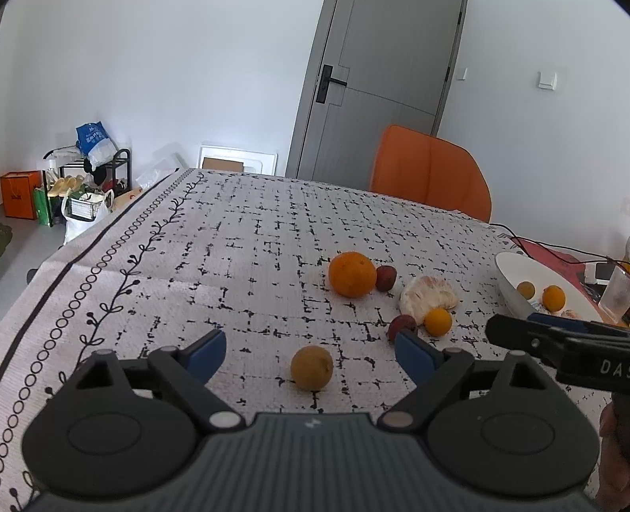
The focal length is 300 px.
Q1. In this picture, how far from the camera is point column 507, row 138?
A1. 108.2 centimetres

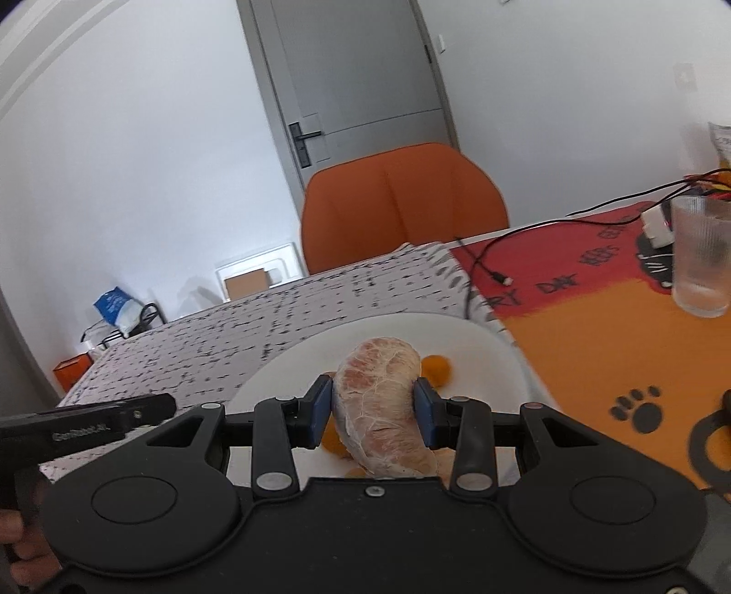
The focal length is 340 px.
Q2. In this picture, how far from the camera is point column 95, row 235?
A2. 152.2 centimetres

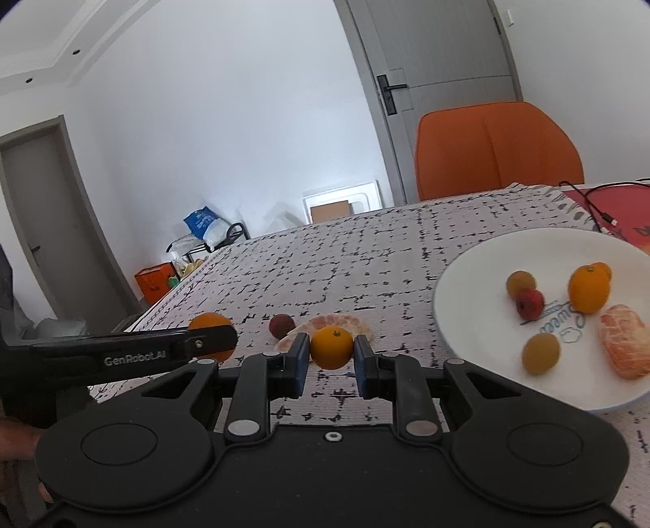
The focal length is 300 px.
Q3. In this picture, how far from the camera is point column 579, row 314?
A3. 17.9 centimetres

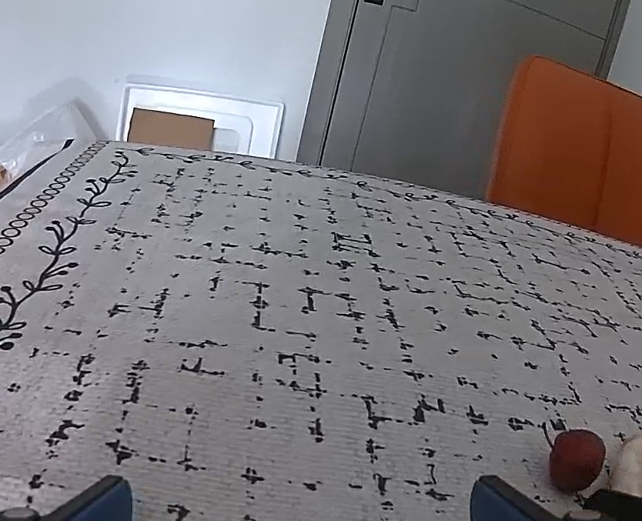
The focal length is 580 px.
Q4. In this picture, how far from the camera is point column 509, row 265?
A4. 38.4 centimetres

